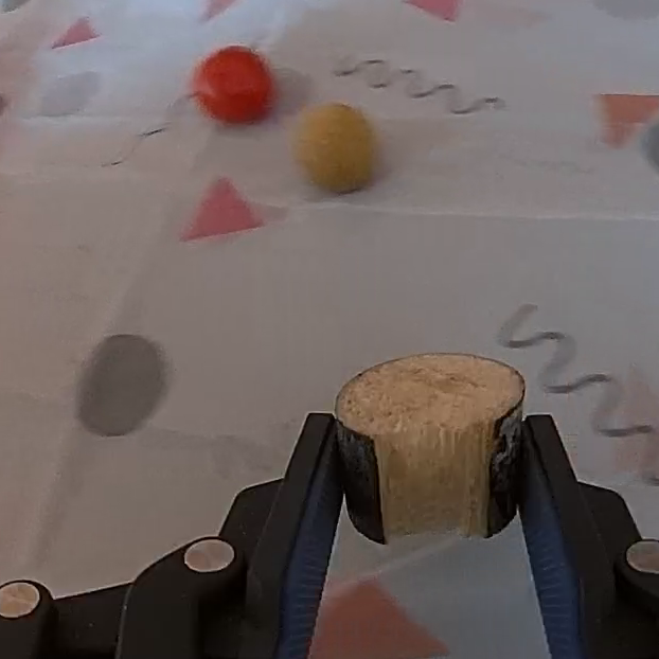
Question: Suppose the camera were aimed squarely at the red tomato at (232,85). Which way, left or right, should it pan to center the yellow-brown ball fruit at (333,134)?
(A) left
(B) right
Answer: (B)

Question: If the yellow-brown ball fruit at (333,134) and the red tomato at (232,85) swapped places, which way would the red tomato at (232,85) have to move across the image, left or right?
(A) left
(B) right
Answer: (B)

